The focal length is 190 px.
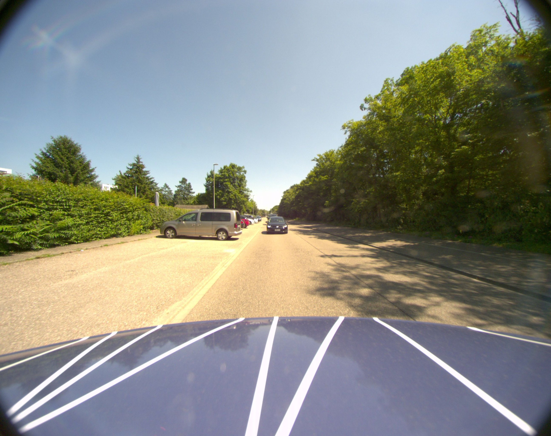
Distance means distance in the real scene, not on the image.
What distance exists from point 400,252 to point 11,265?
1319cm

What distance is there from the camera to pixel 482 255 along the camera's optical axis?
7.32 meters

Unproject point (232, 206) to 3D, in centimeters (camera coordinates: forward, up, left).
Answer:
(4629, 317, 1053)

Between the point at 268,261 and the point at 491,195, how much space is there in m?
11.8

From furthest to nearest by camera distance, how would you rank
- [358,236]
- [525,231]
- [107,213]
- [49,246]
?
[358,236] > [107,213] > [525,231] > [49,246]

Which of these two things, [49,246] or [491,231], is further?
[491,231]

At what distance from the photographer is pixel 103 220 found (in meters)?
9.59

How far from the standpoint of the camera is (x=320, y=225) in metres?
28.7

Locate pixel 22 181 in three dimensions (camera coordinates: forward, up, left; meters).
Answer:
(6.95, 1.38, 9.15)

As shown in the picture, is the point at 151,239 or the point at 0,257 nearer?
the point at 0,257

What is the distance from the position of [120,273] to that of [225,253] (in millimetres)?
3662

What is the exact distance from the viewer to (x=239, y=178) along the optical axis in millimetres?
50420

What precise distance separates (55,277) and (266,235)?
1215cm

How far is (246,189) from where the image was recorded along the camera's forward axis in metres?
49.5

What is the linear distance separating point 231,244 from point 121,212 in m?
6.35

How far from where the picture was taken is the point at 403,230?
50.6 ft

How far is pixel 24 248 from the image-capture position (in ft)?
21.1

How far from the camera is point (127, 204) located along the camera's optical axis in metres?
11.0

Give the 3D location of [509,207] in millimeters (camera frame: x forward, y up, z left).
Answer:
(8909, 606, -10704)

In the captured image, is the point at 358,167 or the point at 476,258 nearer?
the point at 476,258

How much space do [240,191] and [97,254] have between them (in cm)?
4329

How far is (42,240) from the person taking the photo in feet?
22.2

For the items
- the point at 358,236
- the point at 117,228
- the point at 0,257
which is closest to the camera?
the point at 0,257
